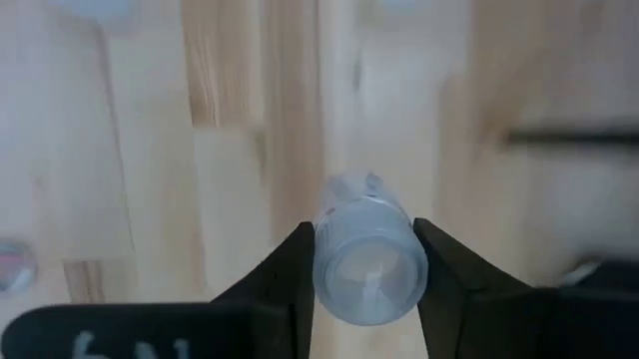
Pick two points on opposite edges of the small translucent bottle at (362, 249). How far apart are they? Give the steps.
Actual size: about 2.8 cm
Edge pixels: (316, 249), (422, 249)
Size in pixels = 422 - 316 = 106 px
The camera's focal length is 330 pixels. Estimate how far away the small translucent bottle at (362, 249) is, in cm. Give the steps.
Depth = focal length * actual size / size in pixels = 330 * 2.8 / 106 = 8.7 cm
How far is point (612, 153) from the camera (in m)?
0.236
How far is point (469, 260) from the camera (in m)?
0.076
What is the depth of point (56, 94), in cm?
19.5
